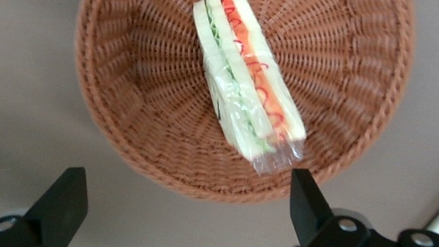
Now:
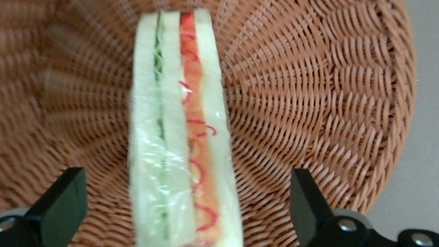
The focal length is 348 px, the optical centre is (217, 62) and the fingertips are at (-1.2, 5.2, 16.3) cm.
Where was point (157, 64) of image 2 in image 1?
[215, 34]
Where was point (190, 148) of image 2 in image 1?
[254, 80]
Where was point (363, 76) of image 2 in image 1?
out of view
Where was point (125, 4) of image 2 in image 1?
[179, 0]
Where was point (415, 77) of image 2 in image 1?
out of view
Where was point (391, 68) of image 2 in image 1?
out of view
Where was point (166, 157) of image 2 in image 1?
[240, 88]
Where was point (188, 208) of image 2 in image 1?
[263, 115]
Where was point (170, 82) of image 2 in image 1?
[227, 42]
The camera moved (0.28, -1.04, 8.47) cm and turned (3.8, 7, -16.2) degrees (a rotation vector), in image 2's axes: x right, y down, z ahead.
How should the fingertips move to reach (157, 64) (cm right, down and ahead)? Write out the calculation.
In image 1: (215, 34)
Lens distortion: small
Without the rotation = (215, 34) rotated by (-3.8, -7, 16.2) degrees = (178, 51)
Disparity in x = 178 - 157 = 21 px
Pixels from centre = 178 - 217 = -39 px
Depth = (focal length * move right - pixels from centre * move ahead) / disparity = (348 * 0.28 - (-39) * 8.47) / 21 = (97.44 - (-330.33)) / 21 = 427.77 / 21 = 20.4 cm
Right of the camera = (x - centre x) * depth / focal length = (157 - 217) * 20.4 / 348 = -3.5 cm
Down from the camera = (y - centre y) * depth / focal length = (64 - 62) * 20.4 / 348 = 0.1 cm
Offset = (right, down, depth) - fingertips = (-3.5, 0.1, 20.4) - (-1.2, 5.2, 16.3) = (-2.3, -5.1, 4.1) cm
Is that point where the fingertips would close? no
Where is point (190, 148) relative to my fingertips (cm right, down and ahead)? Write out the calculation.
In image 1: (254, 80)
Lens distortion: small
Without the rotation = (254, 80) rotated by (-3.8, -7, 16.2) degrees = (202, 107)
Disparity in y = 107 - 148 = -41 px
Pixels from centre = 107 - 62 = 45 px
Depth = (focal length * move down - pixels from centre * move ahead) / disparity = (348 * (-1.04) - 45 * 8.47) / (-41) = (-361.92 - 381.15) / (-41) = -743.07 / (-41) = 18.1 cm
Right of the camera = (x - centre x) * depth / focal length = (190 - 217) * 18.1 / 348 = -1.4 cm
Down from the camera = (y - centre y) * depth / focal length = (148 - 62) * 18.1 / 348 = 4.5 cm
Offset = (right, down, depth) - fingertips = (-1.4, 4.5, 18.1) - (-1.2, 5.2, 16.3) = (-0.2, -0.7, 1.8) cm
Is that point where the fingertips would close? no
